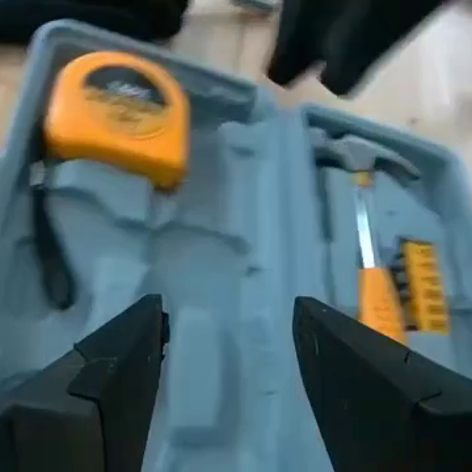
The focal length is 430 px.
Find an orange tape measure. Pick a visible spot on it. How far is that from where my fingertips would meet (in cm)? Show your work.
Where the fingertips would meet: at (232, 314), depth ≈ 11.0 cm
Orange tape measure: at (114, 117), depth ≈ 18.6 cm
Forward = object depth - fingertip depth = 18.6 - 11.0 = 7.6 cm
Right of the fingertips ≈ -4.5 cm
Down from the fingertips ≈ -7.3 cm
Distance = √(forward² + right² + down²) = √(7.6² + (-4.5)² + (-7.3)²) = 11.5 cm
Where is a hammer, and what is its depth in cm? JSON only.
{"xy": [362, 156], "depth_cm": 24.5}
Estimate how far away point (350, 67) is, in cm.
12.8
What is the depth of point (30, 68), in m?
0.187
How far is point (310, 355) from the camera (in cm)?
9.4
